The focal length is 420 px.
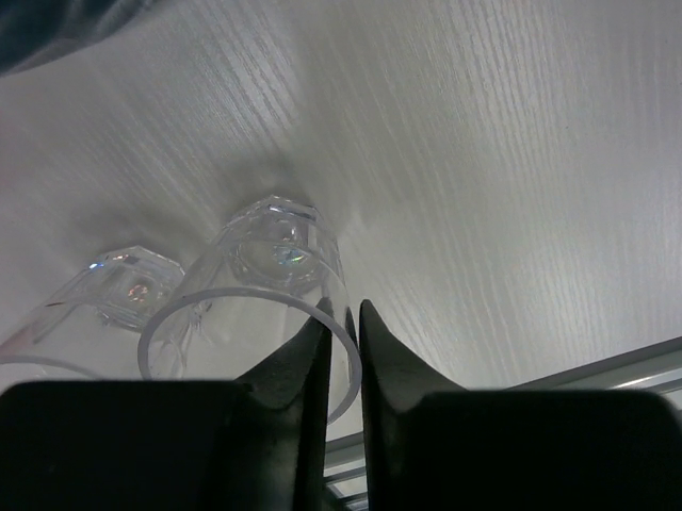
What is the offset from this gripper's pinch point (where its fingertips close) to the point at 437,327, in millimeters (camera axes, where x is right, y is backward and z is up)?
(46, -55, -16)

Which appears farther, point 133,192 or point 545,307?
point 545,307

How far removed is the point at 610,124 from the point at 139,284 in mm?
196

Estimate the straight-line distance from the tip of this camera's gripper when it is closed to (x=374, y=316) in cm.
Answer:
2.6

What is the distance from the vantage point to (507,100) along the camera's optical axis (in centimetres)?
14.5

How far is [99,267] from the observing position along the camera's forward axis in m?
0.177

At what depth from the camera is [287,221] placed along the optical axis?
0.156 m

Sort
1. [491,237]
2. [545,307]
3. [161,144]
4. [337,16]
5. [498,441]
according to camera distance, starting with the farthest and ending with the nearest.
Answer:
[545,307] → [491,237] → [161,144] → [337,16] → [498,441]

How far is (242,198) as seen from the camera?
16.5cm

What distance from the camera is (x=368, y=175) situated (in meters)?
0.160

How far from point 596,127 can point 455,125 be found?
0.052 meters

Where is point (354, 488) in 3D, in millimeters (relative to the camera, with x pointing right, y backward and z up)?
(5, -285, -158)

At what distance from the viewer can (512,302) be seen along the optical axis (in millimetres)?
197

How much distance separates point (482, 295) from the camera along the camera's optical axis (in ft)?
0.636

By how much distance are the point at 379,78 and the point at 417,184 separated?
0.139ft

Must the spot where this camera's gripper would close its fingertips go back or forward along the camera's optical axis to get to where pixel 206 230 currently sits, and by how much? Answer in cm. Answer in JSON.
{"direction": "forward", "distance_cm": 2.4}

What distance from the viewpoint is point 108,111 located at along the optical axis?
0.146 m

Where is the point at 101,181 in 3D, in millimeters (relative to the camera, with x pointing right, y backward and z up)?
(-95, -161, 30)

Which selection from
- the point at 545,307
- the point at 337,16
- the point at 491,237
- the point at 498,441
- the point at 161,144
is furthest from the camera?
the point at 545,307

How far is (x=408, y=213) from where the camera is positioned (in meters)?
0.170

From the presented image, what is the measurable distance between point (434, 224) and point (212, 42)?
0.344 feet

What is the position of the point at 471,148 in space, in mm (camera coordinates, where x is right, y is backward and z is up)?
(46, -155, 41)

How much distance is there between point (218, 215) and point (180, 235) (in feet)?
0.066

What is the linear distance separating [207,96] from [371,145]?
60mm

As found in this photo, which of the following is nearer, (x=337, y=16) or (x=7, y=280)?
(x=337, y=16)

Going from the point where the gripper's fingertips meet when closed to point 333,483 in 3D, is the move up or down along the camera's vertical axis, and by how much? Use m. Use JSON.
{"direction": "down", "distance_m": 0.135}

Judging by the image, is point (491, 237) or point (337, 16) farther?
point (491, 237)
